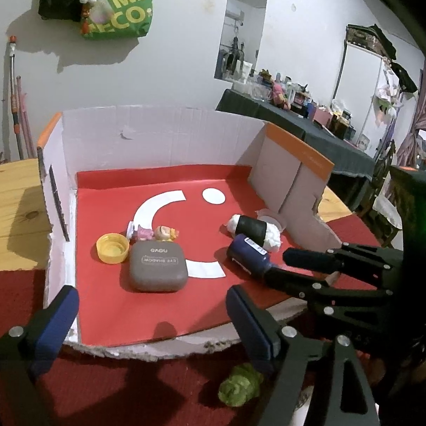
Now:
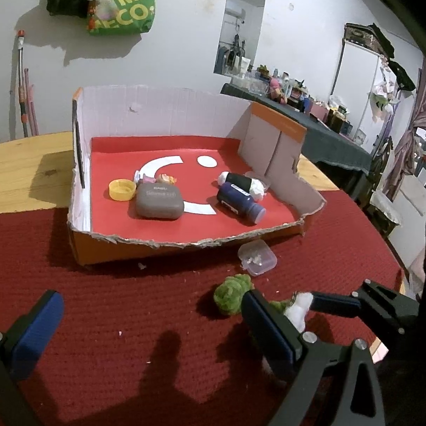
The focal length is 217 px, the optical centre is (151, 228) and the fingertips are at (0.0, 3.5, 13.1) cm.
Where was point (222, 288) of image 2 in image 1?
[228, 385]
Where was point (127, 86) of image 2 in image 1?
[116, 107]
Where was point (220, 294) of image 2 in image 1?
[225, 392]
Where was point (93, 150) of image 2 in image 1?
[80, 187]
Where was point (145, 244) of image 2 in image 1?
[139, 358]
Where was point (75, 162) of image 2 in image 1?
[52, 223]
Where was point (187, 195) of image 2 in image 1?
[191, 251]
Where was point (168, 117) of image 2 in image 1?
[168, 142]
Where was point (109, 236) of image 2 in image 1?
[95, 348]
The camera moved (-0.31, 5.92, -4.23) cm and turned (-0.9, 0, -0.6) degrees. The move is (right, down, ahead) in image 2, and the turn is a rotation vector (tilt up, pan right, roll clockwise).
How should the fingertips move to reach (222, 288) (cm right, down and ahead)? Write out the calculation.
Same point in image 1: (228, 385)
Lens distortion: too large to triangulate
Estimated depth ≈ 15.3 cm
Right of the camera ≈ 5.3 cm
Down from the camera ≈ 4.5 cm
From the fingertips = (right, down, depth) - fingertips = (5.3, 4.5, 15.3) - (0.0, 3.5, 13.1) = (5.3, 1.0, 2.2) cm
Between the fingers? no
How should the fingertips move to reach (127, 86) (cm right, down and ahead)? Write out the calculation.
Same point in image 1: (116, 107)
Lens distortion: too large to triangulate
Estimated depth ≈ 25.5 cm
Right of the camera ≈ -3.5 cm
Down from the camera ≈ -19.9 cm
From the fingertips = (right, down, depth) - fingertips = (-3.5, -19.9, 25.5) - (0.0, 3.5, 13.1) = (-3.5, -23.4, 12.4) cm
Between the fingers? no
